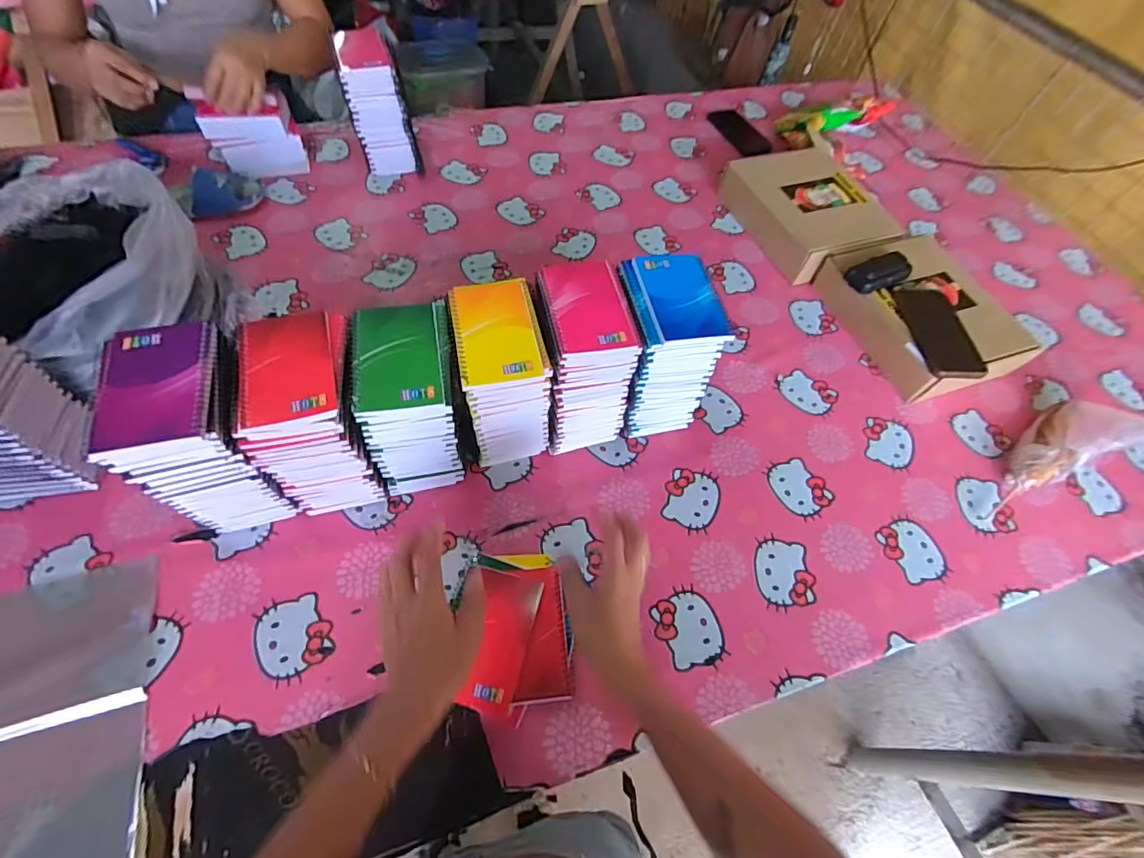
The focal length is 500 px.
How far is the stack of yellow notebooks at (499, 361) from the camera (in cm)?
60.6
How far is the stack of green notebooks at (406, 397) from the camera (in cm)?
58.1
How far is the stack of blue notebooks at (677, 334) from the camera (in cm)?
64.1
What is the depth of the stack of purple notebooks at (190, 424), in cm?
52.3
